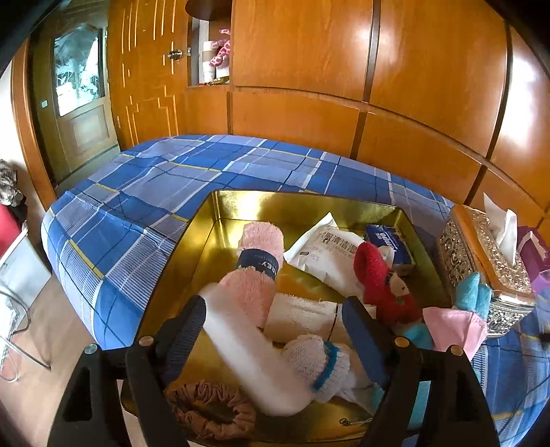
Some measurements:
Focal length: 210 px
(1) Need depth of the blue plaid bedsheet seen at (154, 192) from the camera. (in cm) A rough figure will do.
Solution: 36 centimeters
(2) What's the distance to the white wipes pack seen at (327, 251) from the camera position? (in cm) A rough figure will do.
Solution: 22 centimeters
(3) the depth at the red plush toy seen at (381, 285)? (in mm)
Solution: 176 millimeters
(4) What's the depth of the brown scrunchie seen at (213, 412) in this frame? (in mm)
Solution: 131 millimeters
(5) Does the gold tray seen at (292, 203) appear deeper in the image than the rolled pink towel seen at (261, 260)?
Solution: yes
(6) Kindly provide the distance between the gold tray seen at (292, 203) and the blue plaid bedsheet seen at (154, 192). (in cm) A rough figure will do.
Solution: 27 centimeters
